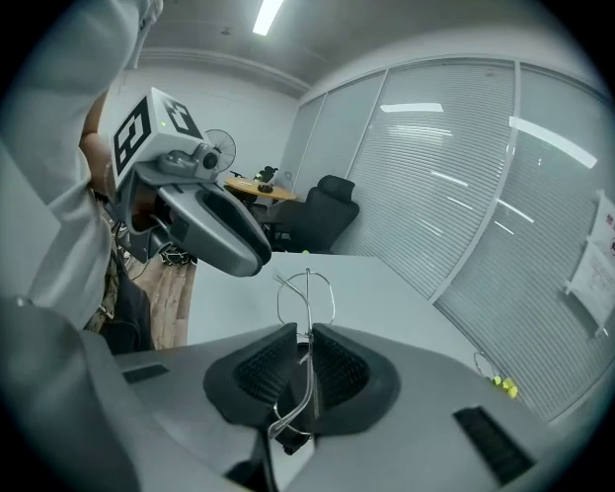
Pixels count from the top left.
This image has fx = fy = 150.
the spot at pixel (375, 181) depth: 1.0 m.
the spot at pixel (313, 133) depth: 1.7 m.
distance between the spot at pixel (313, 133) and the spot at pixel (416, 149): 1.5 m.
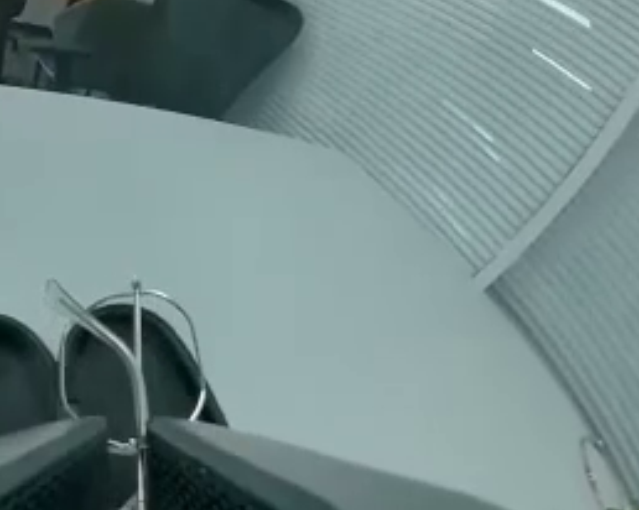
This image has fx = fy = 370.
the spot at pixel (382, 206) depth: 0.8 m.
the spot at pixel (409, 303) depth: 0.5 m.
distance between the spot at pixel (271, 298) and the spot at pixel (6, 102): 0.4 m.
